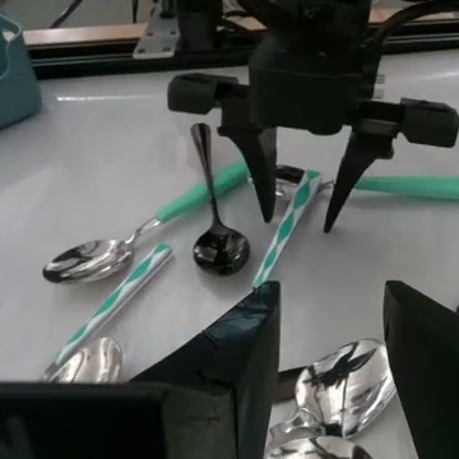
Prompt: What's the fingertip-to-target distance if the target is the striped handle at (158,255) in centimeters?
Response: 20.3 centimeters

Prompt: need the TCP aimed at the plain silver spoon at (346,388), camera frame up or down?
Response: down

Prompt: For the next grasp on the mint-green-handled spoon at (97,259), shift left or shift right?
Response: left

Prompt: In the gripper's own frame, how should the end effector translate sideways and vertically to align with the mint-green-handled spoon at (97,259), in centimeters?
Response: 14.0 centimeters to the left, then 5.4 centimeters down

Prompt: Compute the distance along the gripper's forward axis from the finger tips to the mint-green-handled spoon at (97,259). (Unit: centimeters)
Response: 15.5 centimeters

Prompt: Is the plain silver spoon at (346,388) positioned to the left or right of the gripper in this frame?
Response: right

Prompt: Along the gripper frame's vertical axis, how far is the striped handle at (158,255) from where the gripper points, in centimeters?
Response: 5.6 centimeters down

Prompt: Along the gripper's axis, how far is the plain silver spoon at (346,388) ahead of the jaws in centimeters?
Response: 6.7 centimeters

